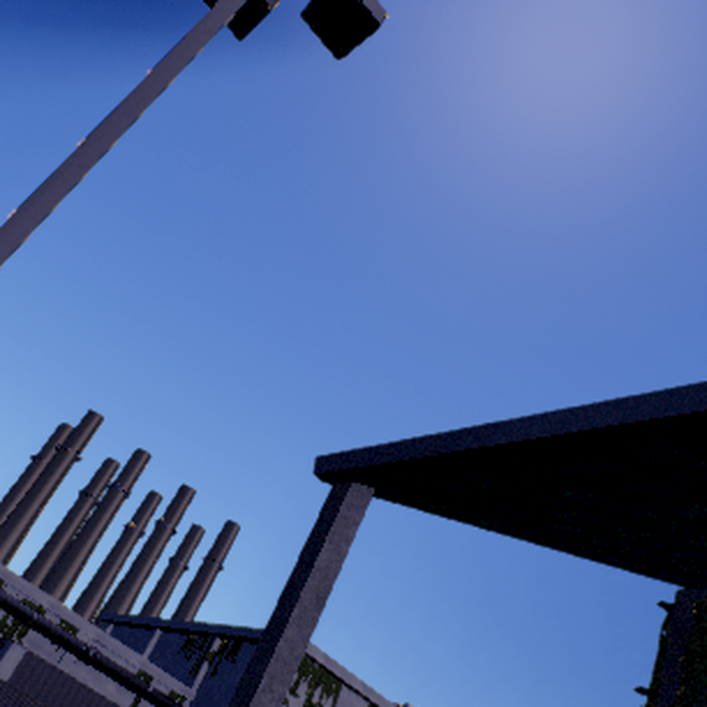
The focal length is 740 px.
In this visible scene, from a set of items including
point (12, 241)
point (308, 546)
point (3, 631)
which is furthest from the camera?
point (3, 631)

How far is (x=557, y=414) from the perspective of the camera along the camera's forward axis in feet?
15.7

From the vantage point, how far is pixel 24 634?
153 ft

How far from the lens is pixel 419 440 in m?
5.64

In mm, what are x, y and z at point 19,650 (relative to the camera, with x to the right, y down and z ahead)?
(-18677, 16514, 38879)

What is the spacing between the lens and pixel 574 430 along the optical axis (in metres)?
4.65

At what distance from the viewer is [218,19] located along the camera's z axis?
6.77 meters

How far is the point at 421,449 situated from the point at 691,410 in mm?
1982

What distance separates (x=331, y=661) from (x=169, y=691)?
12.8 meters

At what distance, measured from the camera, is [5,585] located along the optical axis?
152ft

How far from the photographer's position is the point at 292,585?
5744 millimetres

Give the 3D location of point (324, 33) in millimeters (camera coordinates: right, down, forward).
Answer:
(-369, -3489, 8257)

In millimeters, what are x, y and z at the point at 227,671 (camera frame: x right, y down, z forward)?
(-9471, 23358, 52641)

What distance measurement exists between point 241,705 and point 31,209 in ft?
12.6

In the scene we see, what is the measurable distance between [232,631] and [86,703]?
14.3 metres

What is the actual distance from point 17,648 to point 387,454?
41.1 meters

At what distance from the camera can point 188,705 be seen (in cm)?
5291

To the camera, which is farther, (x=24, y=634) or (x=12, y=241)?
(x=24, y=634)

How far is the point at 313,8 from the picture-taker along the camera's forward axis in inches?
318

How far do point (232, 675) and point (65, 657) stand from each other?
11.8 meters

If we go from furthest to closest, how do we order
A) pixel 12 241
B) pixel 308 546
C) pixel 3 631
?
pixel 3 631, pixel 308 546, pixel 12 241
